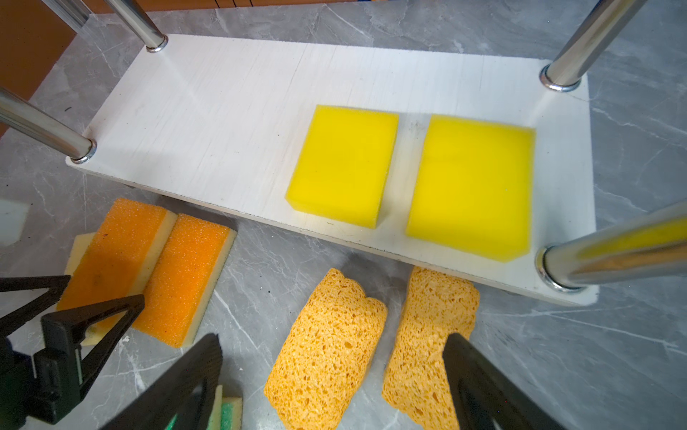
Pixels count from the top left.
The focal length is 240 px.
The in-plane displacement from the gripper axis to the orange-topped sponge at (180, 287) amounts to 156 millimetres left and 92 millimetres down.
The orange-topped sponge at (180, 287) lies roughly 221 millimetres from the fingertips.
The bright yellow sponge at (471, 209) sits 118 millimetres from the gripper's fingertips.
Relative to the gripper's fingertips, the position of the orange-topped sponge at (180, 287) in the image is higher.
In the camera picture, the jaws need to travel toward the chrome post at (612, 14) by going up.
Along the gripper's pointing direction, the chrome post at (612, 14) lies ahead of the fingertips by 133 millimetres.
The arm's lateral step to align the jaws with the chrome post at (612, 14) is 186 millimetres right.
